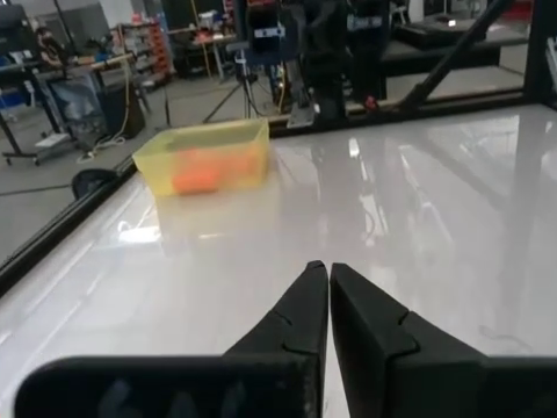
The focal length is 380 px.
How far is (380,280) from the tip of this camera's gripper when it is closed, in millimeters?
225

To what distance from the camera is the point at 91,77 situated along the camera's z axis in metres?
4.17

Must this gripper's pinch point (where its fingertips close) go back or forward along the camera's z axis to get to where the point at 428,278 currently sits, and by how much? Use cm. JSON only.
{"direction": "forward", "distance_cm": 20.0}

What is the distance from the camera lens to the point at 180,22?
5.29 meters

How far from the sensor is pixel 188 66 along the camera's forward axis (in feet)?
17.89

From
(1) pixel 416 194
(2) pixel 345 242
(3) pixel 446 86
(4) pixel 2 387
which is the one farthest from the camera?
(3) pixel 446 86

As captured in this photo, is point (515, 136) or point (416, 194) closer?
point (416, 194)

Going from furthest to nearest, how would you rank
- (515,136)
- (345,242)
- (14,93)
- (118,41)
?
(118,41)
(14,93)
(515,136)
(345,242)

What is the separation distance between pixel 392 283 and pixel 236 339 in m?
0.14

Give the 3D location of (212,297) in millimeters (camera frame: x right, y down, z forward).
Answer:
(-59, 80, 340)

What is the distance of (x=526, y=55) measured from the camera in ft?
2.01

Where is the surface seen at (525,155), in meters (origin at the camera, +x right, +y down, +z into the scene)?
(0.319, -0.070, 0.470)

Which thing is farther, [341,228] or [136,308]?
[341,228]

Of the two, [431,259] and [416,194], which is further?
[416,194]

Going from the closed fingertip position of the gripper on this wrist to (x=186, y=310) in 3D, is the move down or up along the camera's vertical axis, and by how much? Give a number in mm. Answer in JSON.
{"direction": "down", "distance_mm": 69}

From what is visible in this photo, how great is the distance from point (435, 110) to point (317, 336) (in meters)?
0.69

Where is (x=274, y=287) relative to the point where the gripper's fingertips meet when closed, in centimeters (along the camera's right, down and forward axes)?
(-1.8, 5.0, 22.8)

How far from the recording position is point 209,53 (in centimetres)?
554.0

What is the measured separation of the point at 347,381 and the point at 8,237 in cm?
316.5

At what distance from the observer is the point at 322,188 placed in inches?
19.42

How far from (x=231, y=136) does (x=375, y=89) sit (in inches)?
22.12

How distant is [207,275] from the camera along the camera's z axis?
0.37 metres

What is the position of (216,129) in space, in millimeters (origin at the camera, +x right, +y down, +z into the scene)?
(-103, -132, 634)

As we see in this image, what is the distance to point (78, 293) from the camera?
0.39 meters

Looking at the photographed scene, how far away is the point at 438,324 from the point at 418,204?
0.18 metres

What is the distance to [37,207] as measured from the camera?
3.02 meters

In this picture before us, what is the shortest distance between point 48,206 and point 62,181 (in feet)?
1.49
